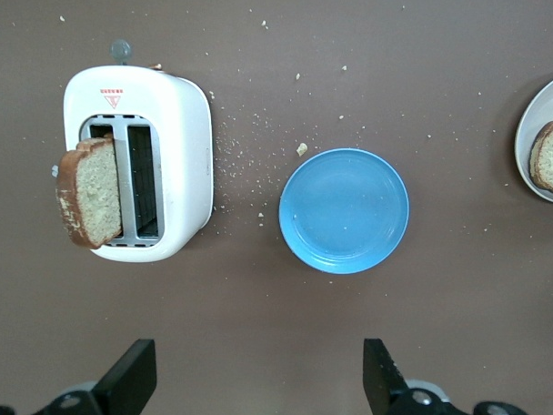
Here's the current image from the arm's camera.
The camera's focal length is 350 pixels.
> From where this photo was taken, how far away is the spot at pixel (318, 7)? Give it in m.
Approximately 0.492 meters.
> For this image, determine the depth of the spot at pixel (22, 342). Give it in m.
Roughly 0.635 meters.
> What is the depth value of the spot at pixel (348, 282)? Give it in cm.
The camera is 58.6 centimeters from the spot at pixel (348, 282).
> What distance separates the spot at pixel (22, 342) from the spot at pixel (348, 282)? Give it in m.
Approximately 0.594 meters.
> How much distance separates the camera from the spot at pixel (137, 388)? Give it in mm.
Around 132 millimeters.
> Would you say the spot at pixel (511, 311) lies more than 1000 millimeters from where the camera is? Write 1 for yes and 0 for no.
0
